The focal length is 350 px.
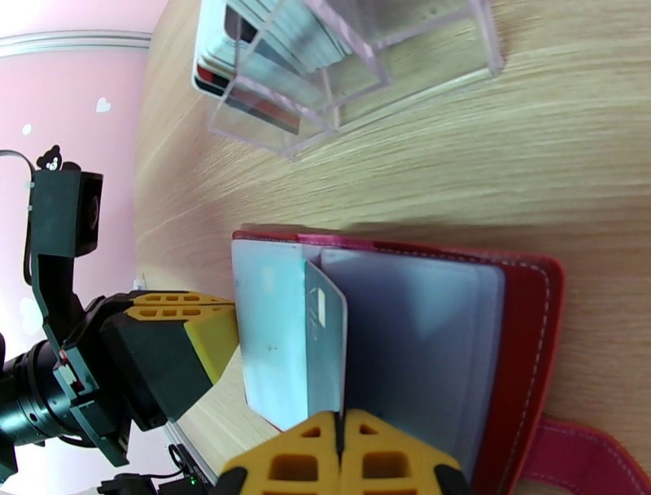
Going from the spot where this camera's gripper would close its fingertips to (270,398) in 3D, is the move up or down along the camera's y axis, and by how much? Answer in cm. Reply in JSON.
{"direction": "down", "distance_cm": 2.2}

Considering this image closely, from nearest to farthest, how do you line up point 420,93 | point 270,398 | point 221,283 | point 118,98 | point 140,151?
point 420,93 < point 270,398 < point 221,283 < point 140,151 < point 118,98

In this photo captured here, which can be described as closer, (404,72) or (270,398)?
(404,72)

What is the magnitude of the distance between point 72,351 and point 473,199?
16.0 cm

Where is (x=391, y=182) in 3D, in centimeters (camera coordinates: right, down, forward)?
(1.7, -2.2, 10.4)

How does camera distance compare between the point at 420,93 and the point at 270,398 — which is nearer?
the point at 420,93

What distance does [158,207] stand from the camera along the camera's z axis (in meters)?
0.342

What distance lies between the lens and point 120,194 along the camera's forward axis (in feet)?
1.767

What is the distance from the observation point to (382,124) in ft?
0.341

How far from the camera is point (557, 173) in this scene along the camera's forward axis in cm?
6.5

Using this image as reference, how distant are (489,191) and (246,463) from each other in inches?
3.41

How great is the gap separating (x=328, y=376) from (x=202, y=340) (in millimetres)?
72

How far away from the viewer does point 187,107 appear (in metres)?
0.256

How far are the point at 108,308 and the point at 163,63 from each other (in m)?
0.376

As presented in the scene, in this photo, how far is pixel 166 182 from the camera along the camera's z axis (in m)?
0.311

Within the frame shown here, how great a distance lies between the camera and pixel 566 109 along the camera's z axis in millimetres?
60

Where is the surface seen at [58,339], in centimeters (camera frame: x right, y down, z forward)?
(-14.0, 4.2, 12.2)

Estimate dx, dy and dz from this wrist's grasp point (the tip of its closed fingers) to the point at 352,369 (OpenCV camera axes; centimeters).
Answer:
(0.3, -1.1, 1.9)

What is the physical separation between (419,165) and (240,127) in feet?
0.187

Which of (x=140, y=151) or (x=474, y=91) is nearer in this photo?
(x=474, y=91)

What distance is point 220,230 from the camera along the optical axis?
8.01 inches

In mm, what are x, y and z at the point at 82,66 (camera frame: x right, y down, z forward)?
(-521, -387, 451)

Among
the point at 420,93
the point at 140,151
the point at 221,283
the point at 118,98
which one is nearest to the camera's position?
the point at 420,93

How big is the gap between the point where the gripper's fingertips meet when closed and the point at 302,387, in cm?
5.0

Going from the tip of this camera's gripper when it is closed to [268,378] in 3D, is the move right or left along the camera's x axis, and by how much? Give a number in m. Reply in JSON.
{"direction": "left", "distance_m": 0.035}

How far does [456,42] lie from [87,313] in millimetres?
213

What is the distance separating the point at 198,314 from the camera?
0.154 metres
